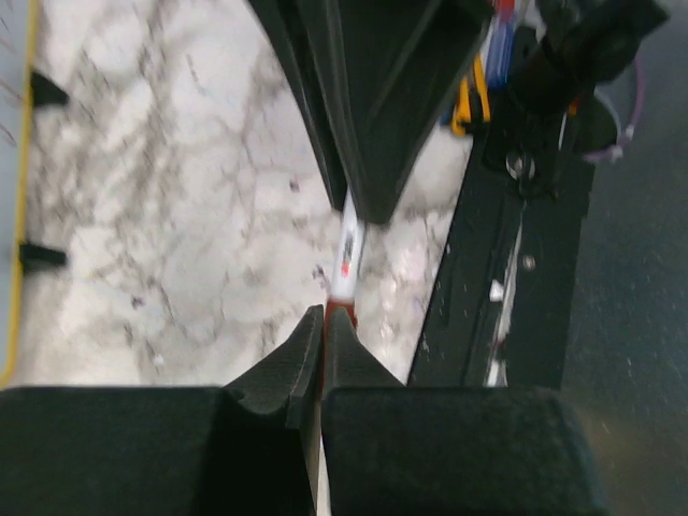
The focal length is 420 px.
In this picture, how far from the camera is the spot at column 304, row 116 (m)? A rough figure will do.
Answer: 0.15 metres
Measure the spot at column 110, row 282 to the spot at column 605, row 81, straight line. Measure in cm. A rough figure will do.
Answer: 42 centimetres
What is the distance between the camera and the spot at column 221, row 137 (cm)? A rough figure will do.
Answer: 36 centimetres
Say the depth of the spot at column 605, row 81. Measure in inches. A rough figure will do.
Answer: 14 inches
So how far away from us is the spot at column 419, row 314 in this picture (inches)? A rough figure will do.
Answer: 13 inches
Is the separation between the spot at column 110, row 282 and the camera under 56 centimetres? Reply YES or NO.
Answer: YES
